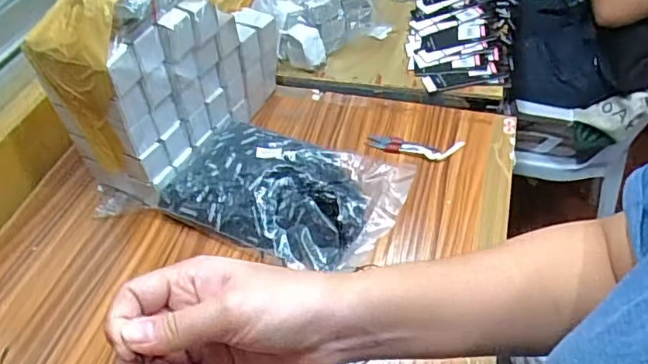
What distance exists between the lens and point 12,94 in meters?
0.758

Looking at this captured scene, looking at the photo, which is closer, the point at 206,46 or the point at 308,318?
the point at 308,318

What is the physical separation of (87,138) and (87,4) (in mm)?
175

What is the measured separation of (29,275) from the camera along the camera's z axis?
2.137ft

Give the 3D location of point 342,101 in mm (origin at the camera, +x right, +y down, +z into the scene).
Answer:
(28, -124, 841)

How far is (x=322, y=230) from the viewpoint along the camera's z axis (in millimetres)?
632

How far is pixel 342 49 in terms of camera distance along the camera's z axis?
2.985 feet

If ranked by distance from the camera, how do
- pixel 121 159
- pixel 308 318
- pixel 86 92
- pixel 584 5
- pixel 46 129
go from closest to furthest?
1. pixel 308 318
2. pixel 86 92
3. pixel 121 159
4. pixel 46 129
5. pixel 584 5

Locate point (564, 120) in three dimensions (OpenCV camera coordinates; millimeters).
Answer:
(562, -144, 1285)

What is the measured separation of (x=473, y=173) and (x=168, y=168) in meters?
0.399

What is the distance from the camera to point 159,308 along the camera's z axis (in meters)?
0.282

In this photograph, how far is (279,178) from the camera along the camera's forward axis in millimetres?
660

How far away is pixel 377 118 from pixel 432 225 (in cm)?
22.4

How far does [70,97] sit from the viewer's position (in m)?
0.619

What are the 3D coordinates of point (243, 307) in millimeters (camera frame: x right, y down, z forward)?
(-38, 59, 261)

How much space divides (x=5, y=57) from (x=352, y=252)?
0.541m

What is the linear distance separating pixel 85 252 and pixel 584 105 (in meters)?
1.123

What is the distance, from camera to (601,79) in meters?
1.248

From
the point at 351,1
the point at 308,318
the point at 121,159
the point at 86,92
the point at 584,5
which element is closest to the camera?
the point at 308,318

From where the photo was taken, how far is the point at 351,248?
62.4cm

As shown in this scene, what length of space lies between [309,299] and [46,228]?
0.559 meters

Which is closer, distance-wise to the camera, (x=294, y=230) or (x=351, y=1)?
(x=294, y=230)

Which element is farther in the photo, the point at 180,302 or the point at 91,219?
the point at 91,219
